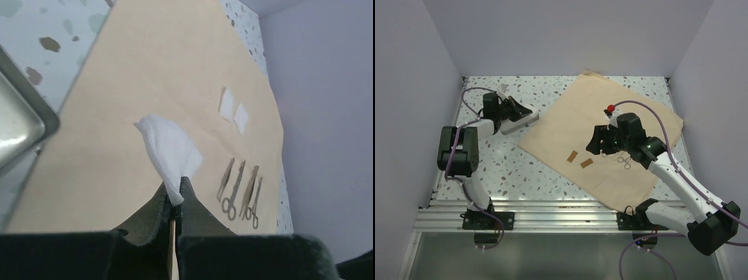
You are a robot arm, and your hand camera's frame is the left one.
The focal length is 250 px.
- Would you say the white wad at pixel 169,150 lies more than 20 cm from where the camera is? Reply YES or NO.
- NO.
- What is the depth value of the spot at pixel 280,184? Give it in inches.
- Approximately 29.1 in.
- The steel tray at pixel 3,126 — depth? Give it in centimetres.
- Approximately 20.4 cm.
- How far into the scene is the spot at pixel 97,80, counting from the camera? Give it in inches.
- Approximately 10.9 in.
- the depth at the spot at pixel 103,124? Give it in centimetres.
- Approximately 27.7 cm.
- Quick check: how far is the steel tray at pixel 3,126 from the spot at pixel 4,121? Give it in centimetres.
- Approximately 0.5 cm.
